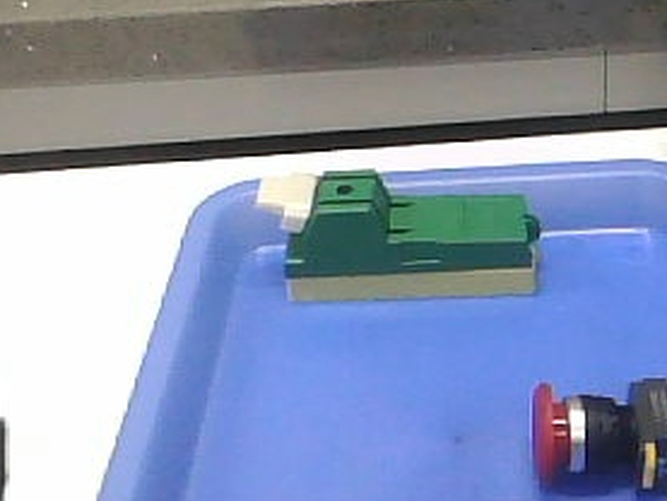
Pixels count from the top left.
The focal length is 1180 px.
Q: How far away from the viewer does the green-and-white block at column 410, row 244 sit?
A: 546 millimeters
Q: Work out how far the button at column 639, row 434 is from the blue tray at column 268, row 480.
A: 145 millimeters
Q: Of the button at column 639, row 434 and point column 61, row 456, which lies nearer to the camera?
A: the button at column 639, row 434
